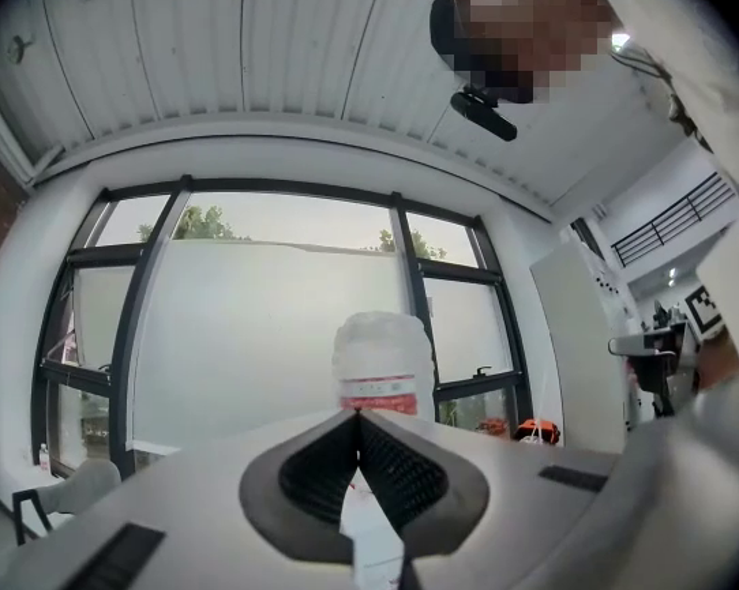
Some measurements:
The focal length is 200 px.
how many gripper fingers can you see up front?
Two
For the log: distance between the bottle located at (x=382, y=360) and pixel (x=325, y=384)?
0.66 meters
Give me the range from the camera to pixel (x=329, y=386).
0.98 meters
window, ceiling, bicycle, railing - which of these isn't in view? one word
Bicycle
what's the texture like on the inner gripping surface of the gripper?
It's black with a ridged, grid-like texture.
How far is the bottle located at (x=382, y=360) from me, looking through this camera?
0.46 meters
